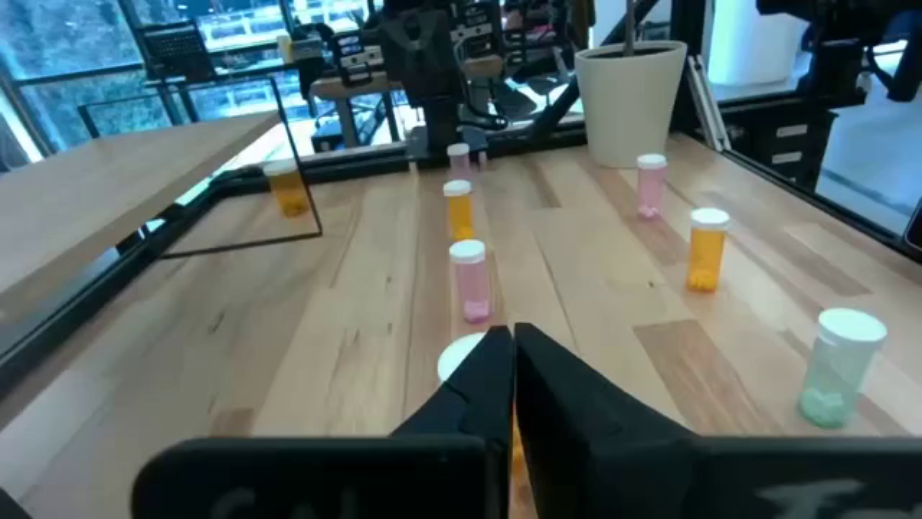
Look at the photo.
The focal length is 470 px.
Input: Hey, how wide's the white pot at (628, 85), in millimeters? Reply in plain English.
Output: To grasp the white pot at (628, 85), the gripper must open about 110 millimeters.
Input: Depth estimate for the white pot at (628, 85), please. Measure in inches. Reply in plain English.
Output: The range from the camera to the white pot at (628, 85) is 22.0 inches.
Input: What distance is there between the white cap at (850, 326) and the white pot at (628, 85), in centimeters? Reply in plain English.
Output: The estimated distance from the white pot at (628, 85) to the white cap at (850, 326) is 41.5 centimeters.
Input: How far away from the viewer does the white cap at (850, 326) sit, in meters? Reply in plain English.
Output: The white cap at (850, 326) lies at roughly 0.223 meters from the camera.
